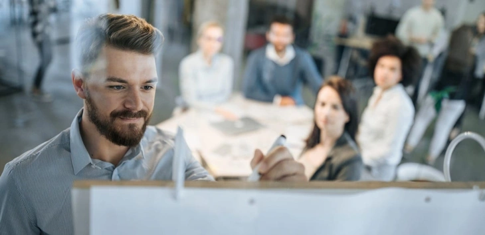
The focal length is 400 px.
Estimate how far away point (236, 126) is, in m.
2.197
